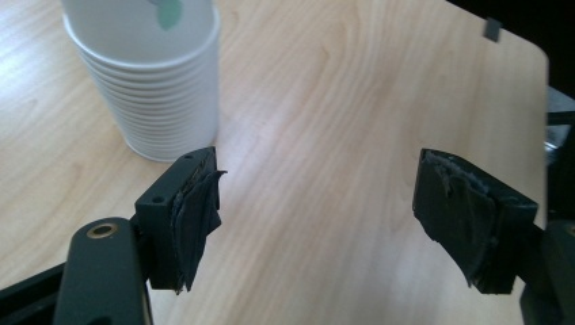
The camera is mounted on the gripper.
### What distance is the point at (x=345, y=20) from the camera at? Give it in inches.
about 13.2 inches

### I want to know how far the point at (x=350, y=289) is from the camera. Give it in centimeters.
about 20.0 centimeters

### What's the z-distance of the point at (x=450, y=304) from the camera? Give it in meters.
about 0.209 meters

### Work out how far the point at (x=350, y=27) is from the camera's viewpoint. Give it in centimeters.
about 33.1 centimeters

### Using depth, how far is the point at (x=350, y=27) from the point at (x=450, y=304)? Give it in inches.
about 11.2 inches

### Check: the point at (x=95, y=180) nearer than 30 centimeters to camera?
yes

